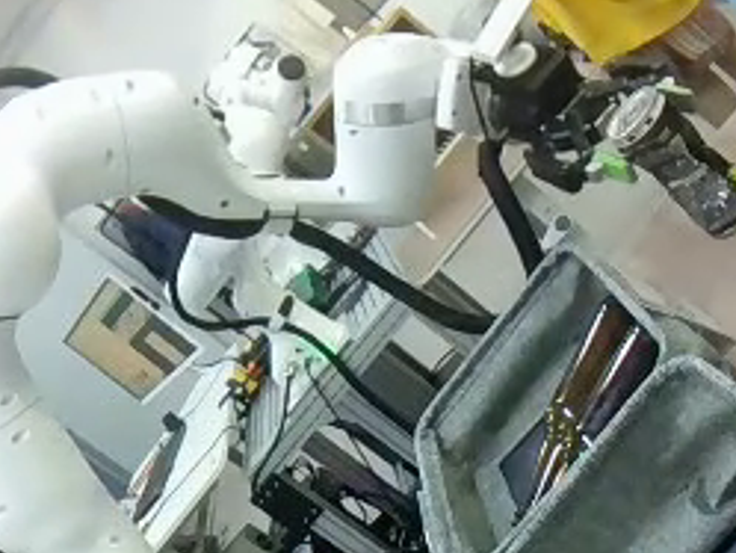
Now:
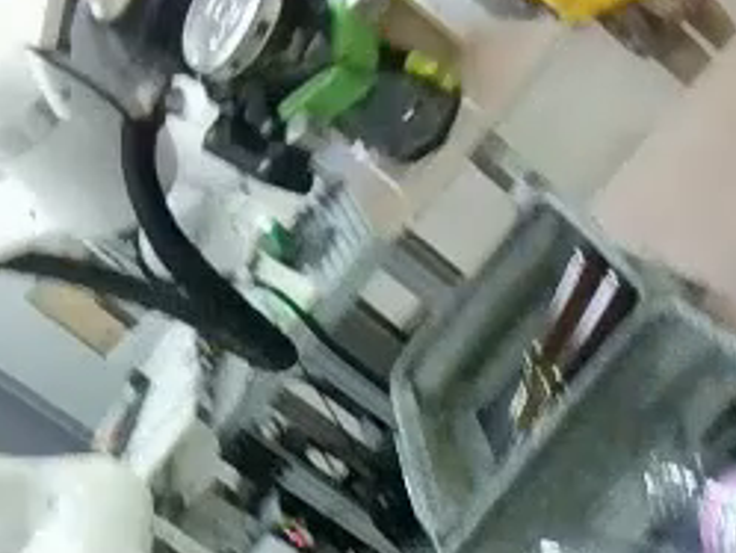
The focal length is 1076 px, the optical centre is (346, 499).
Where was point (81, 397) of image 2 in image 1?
[118, 440]
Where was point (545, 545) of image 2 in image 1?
out of view
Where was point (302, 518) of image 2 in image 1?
out of view
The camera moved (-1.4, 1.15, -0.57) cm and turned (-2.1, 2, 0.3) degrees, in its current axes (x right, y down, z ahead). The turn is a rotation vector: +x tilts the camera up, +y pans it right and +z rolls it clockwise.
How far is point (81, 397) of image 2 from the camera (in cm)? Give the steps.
Same point in image 1: (118, 440)
Lens distortion: small
Without the rotation = (118, 440) rotated by (2.1, -2, -0.3) degrees = (77, 401)
Disparity in x = 77 - 81 = -4 px, too small to triangulate
Depth by eye ≈ 587.7 cm
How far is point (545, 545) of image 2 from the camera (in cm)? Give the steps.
Same point in image 1: out of view, so can't triangulate
Depth by eye ≈ 63.7 cm
